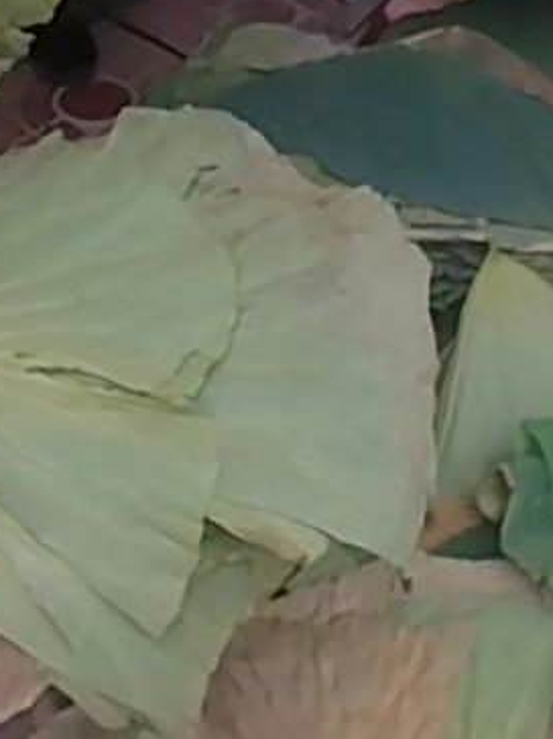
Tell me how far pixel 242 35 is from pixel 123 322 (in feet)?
2.324

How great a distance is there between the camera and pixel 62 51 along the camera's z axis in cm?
151.5

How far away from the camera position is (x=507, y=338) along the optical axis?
1.024m

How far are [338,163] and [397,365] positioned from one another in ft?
1.593

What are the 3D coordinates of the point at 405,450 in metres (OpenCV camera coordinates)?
(0.076, 0.047, 0.705)

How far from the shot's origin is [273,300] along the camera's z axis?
74.8 cm

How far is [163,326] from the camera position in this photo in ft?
2.419

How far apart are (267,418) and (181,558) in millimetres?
94

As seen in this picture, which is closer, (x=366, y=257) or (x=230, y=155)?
(x=366, y=257)

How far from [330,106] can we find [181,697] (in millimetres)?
696

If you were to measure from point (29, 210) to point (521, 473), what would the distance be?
0.408 m

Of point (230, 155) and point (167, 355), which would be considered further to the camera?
point (230, 155)

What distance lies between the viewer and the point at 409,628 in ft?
2.936

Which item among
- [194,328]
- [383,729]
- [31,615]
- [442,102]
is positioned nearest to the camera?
[31,615]

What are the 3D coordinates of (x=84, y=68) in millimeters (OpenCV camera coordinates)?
(-248, -388, 1512)

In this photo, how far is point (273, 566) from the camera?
0.722 metres

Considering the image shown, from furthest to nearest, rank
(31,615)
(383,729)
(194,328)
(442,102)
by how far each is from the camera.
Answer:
(442,102) > (383,729) > (194,328) > (31,615)

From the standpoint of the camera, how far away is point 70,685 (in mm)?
683

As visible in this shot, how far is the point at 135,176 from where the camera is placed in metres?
0.838

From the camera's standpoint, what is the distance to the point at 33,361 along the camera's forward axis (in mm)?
707

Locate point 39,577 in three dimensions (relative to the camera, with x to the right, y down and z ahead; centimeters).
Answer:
(-13.0, 11.3, 67.0)

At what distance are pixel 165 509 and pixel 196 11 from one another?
1155 mm

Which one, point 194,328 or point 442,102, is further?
point 442,102
